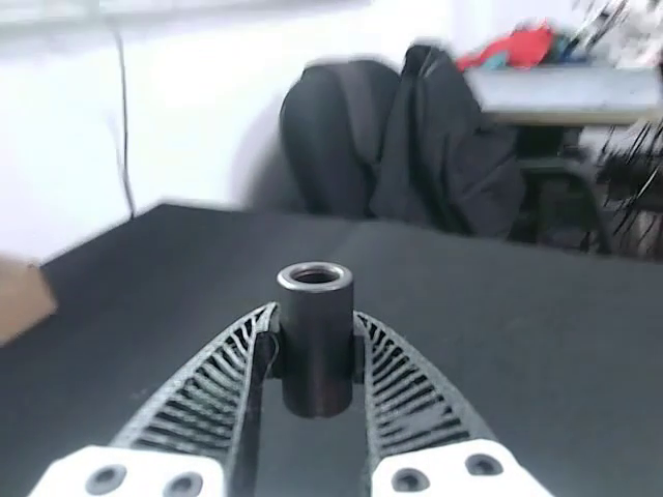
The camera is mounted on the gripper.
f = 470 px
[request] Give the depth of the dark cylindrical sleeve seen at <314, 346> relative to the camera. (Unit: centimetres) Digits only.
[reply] 12.0
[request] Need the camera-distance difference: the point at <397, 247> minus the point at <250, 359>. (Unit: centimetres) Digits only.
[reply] 33.6
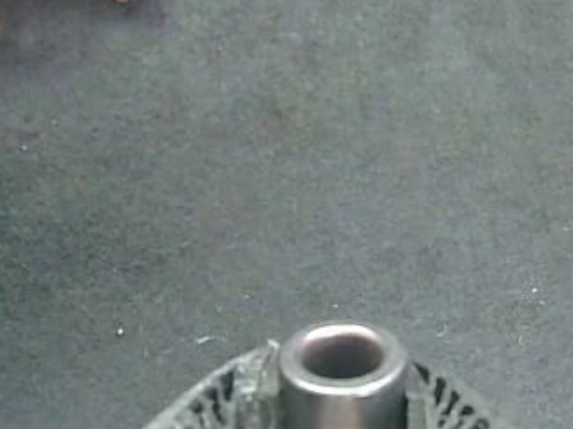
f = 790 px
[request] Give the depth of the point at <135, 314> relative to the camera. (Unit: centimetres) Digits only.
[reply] 22.4
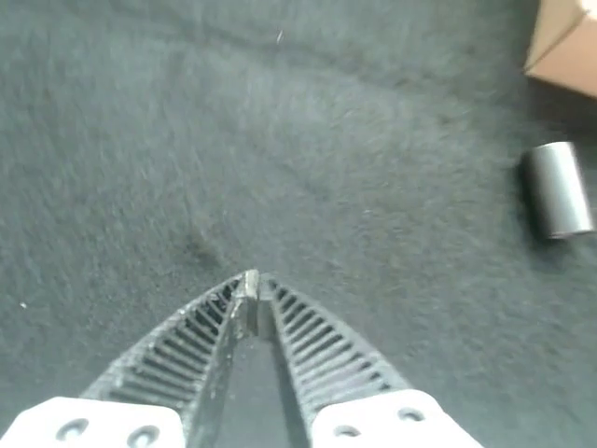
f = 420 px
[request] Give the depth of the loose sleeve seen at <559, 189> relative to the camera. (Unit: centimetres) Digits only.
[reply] 15.2
